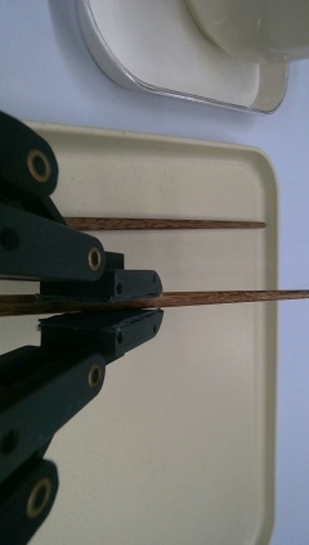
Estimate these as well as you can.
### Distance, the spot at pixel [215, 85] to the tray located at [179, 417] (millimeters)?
213 mm.

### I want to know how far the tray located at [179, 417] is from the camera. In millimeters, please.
187 mm.

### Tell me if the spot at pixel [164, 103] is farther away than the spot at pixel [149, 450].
No.

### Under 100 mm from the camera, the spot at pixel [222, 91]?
No.

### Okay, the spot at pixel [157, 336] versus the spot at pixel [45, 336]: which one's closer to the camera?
The spot at pixel [45, 336].

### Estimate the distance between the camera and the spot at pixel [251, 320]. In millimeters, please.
228 mm.

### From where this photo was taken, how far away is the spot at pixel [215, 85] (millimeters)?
169 mm.

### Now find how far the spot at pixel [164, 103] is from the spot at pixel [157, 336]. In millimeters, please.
130 mm.

